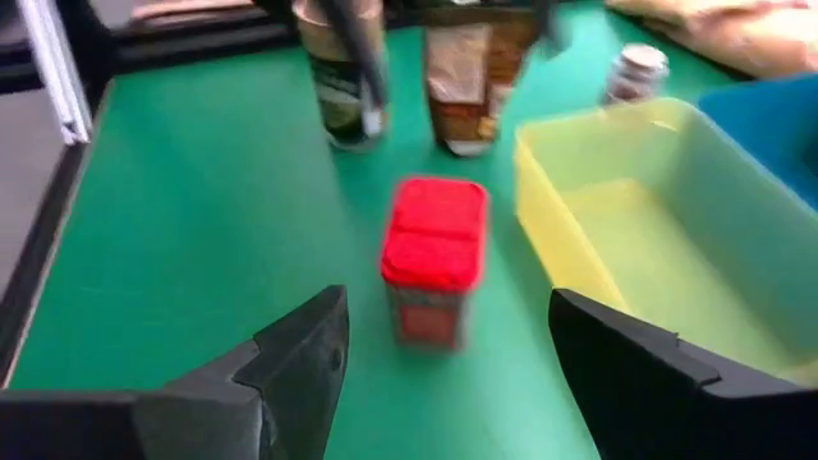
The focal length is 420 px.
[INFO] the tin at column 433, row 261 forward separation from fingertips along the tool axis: 7cm
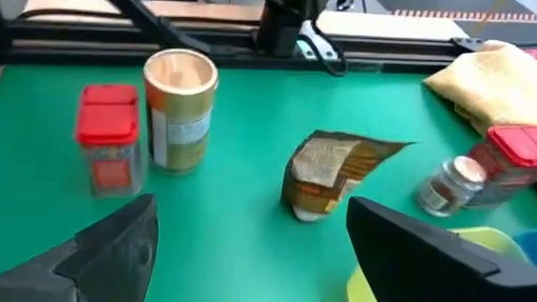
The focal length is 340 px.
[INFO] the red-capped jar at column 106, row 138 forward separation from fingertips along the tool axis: 16cm
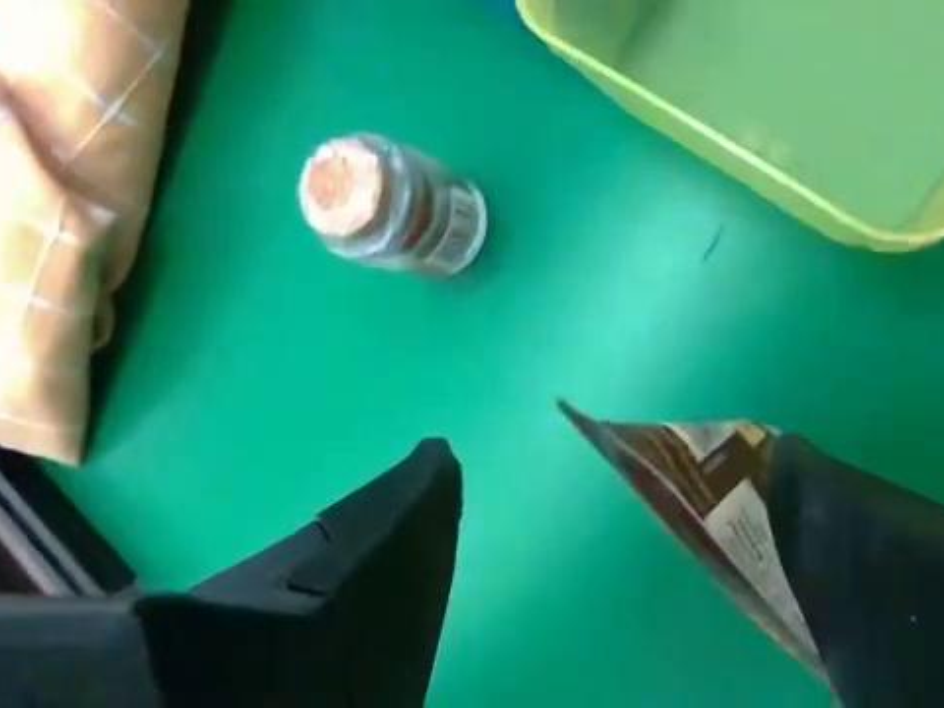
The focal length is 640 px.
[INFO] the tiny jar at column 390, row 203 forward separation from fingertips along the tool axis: 11cm
